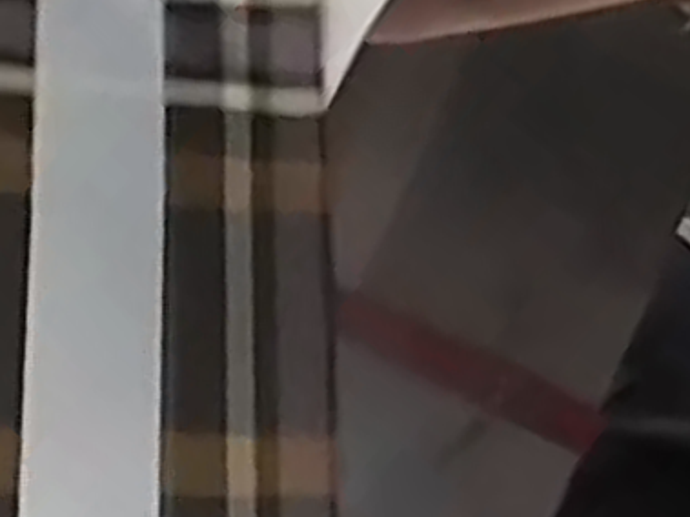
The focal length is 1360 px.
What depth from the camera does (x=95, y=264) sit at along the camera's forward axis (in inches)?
12.21

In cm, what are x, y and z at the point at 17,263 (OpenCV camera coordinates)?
(-7.5, 0.1, 30.7)

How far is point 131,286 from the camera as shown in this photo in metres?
0.311

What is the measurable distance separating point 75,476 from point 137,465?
0.046 feet

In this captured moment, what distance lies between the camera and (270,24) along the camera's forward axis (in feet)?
1.124

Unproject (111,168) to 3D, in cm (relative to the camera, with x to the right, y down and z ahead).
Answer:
(-5.5, -2.1, 31.8)

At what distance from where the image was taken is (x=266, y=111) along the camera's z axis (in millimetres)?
336

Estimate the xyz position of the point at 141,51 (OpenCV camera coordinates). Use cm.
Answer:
(-5.0, -5.0, 33.2)

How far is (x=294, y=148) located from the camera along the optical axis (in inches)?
13.26

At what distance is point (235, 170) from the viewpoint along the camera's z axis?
0.330 meters

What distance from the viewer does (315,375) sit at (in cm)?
32.0

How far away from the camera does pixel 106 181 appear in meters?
0.316

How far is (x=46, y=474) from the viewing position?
30.0 cm
